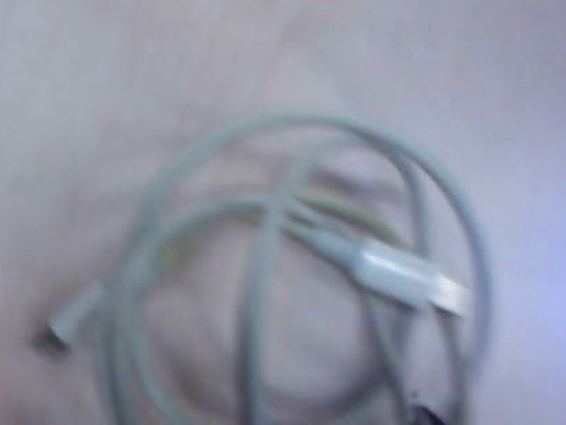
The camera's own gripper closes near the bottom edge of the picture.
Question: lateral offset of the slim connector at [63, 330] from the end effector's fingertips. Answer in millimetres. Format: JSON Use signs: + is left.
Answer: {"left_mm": 28}

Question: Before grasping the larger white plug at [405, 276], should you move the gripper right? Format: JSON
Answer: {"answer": true}

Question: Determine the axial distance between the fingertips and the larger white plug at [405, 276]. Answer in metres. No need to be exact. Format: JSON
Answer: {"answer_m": 0.05}

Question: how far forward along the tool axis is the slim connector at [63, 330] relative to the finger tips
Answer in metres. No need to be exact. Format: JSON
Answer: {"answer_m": 0.04}

